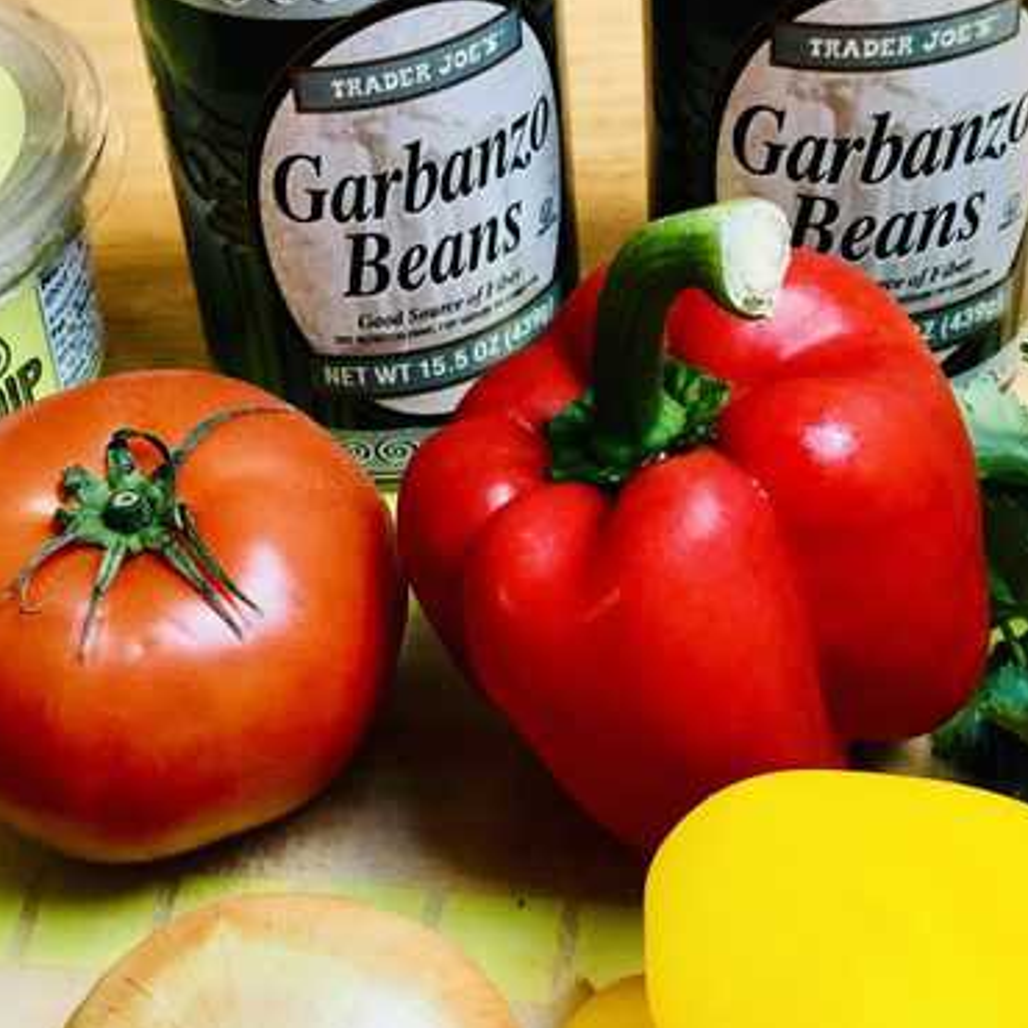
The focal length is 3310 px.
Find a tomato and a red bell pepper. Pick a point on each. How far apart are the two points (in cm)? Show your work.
Tomato: pixel (156, 634), depth: about 48.6 cm
Red bell pepper: pixel (704, 526), depth: about 46.9 cm
Difference across the image: about 8.0 cm
Depth difference = 48.6 - 46.9 = 1.7 cm
Distance = sqrt(difference across the image^2 + depth difference^2) = sqrt(8.0^2 + 1.7^2) = 8.2 cm
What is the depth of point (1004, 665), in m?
0.509
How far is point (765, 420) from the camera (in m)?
0.479
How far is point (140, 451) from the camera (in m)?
0.500
